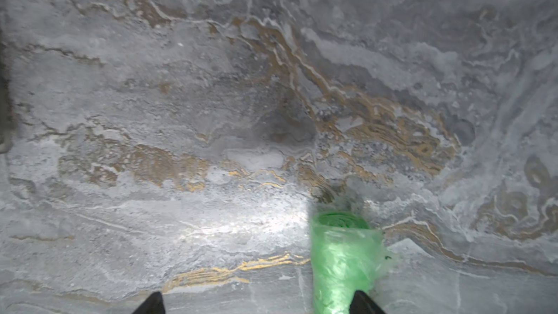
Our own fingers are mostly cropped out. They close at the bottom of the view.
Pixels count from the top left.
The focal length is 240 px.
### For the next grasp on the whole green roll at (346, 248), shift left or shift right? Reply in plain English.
Hmm, right.

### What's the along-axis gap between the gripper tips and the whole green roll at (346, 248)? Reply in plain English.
Roughly 3.4 centimetres.

